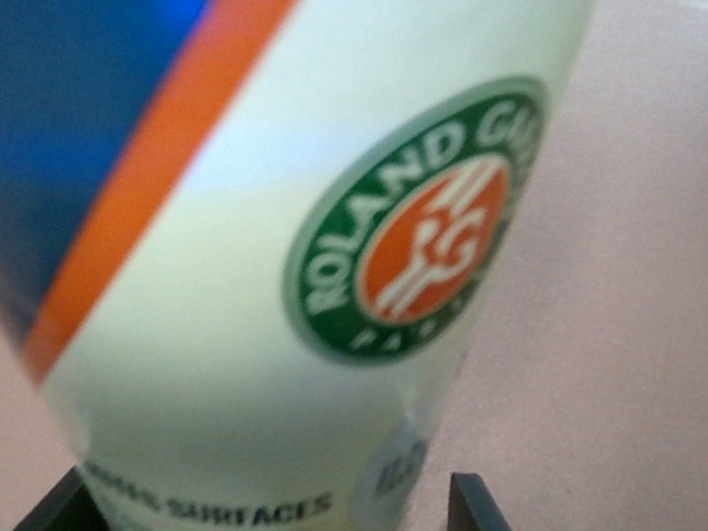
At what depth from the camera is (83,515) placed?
133mm

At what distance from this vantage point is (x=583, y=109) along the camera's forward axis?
30.1cm

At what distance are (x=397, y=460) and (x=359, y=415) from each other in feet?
0.078

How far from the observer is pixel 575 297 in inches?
8.26

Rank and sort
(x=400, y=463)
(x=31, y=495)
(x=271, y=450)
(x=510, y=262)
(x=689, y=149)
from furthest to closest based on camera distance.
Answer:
(x=689, y=149)
(x=510, y=262)
(x=31, y=495)
(x=400, y=463)
(x=271, y=450)

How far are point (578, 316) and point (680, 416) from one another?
0.043 m

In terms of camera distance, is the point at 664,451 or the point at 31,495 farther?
the point at 664,451

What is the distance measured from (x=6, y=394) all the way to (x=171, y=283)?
132 mm

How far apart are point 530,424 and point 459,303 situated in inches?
4.01

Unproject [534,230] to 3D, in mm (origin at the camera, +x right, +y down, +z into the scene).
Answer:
(70, -13, 233)

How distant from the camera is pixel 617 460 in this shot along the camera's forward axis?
0.545ft

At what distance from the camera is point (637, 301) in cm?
21.1

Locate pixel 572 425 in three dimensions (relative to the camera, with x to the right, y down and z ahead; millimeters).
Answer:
(63, 47, 173)

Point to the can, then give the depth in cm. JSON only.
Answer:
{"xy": [280, 223], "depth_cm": 5.9}

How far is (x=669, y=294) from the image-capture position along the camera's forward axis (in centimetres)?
21.5

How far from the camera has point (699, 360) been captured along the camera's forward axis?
19.5 centimetres

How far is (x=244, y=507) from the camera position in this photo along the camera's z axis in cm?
8.2

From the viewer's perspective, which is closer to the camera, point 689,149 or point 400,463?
point 400,463
